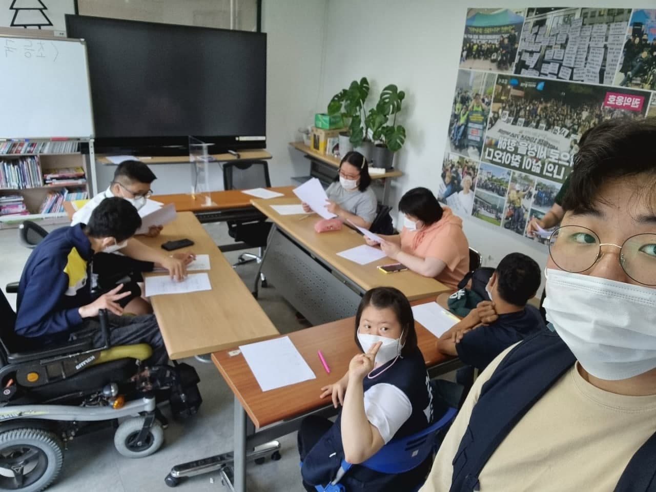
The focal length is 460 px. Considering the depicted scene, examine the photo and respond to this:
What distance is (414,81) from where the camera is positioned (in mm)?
4535

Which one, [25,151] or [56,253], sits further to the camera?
[25,151]

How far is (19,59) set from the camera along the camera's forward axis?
12.7 feet

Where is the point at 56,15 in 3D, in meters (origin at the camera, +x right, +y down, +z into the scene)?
(-2.55, -2.16, 4.29)

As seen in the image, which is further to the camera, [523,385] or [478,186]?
[478,186]

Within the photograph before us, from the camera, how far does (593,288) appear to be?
2.17 ft

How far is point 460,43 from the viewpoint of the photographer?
4008 mm

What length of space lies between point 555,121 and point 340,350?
2592 millimetres

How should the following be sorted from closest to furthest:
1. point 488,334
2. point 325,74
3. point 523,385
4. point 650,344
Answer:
1. point 650,344
2. point 523,385
3. point 488,334
4. point 325,74

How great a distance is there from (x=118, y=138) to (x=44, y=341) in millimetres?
3232

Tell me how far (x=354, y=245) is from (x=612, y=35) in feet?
7.09

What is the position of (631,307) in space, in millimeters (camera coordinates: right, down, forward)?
(417, 85, 629)

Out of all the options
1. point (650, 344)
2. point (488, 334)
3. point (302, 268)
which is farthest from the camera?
point (302, 268)

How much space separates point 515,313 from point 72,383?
1.78 metres

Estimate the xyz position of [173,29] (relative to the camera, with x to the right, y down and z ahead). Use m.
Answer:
(-1.51, -2.13, 4.50)

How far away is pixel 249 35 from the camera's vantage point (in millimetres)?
4805

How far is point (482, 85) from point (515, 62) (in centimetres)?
34

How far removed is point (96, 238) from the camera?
194 centimetres

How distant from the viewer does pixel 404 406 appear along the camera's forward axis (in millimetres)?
1254

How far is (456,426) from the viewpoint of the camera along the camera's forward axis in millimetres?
866

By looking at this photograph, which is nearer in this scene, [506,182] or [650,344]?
[650,344]

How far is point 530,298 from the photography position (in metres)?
1.70

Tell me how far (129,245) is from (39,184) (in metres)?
2.75
